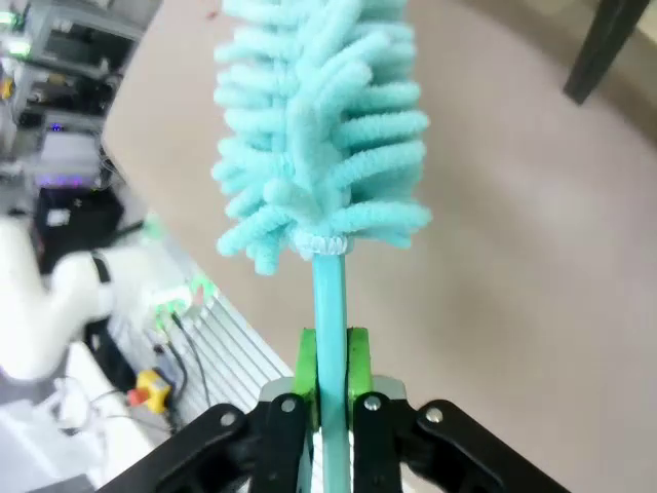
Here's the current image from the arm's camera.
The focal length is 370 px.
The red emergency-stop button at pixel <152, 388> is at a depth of 72.5 centimetres.
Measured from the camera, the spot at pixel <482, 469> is 7.1 centimetres away.
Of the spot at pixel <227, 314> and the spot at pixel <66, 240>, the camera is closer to the spot at pixel <227, 314>.
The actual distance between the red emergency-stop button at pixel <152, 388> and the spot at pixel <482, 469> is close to 82.0 centimetres.
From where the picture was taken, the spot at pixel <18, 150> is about 144.3 centimetres away.
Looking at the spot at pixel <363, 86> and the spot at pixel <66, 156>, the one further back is the spot at pixel <66, 156>.
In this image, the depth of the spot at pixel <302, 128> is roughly 9.0 centimetres.
